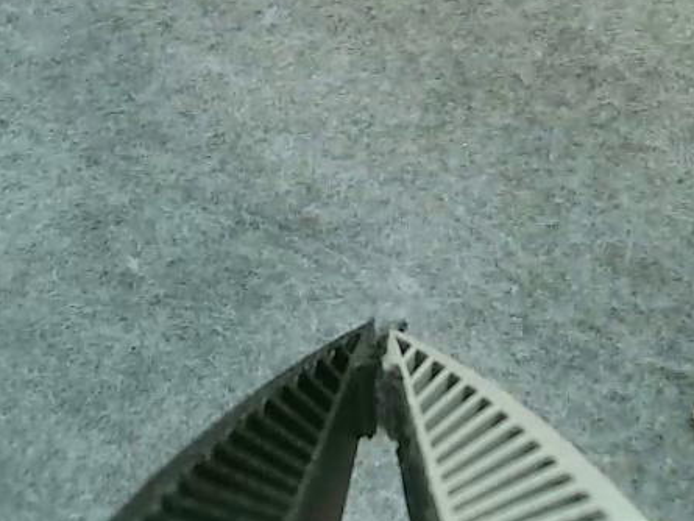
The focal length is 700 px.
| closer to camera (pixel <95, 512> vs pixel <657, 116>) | pixel <95, 512> |
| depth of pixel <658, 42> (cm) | 25.3 |
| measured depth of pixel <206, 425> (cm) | 21.0 |
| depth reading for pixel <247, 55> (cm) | 26.3 |
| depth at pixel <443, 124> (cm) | 24.5 |
